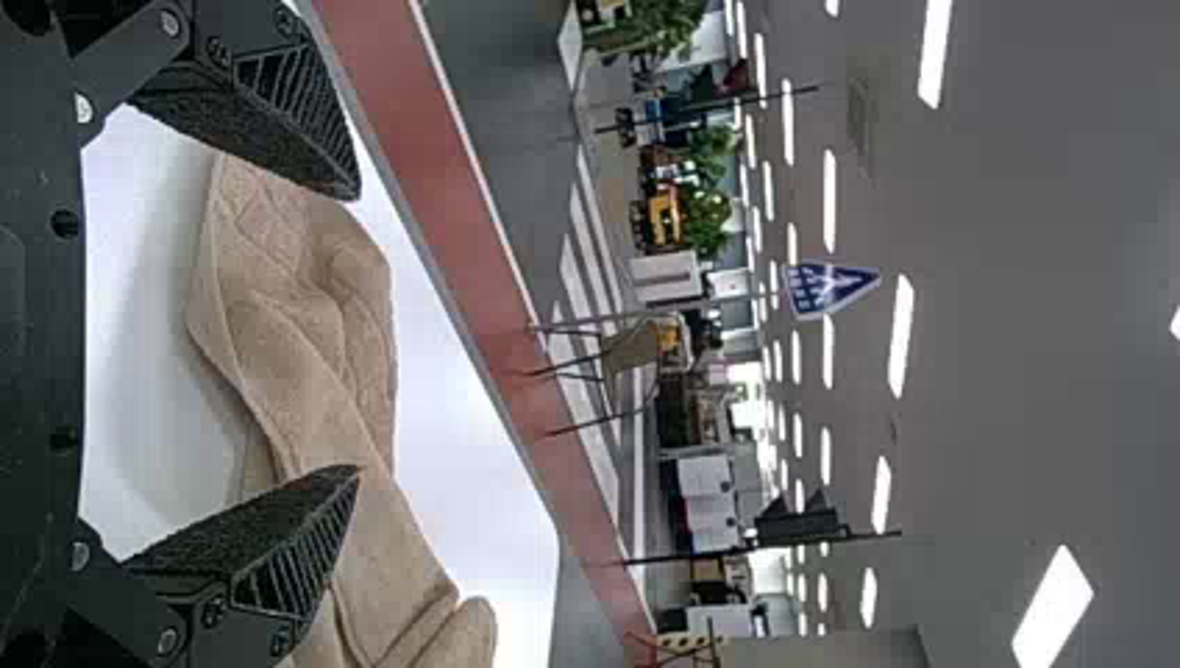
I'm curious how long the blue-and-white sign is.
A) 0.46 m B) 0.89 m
A)

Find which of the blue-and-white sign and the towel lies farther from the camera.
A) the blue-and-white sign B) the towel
A)

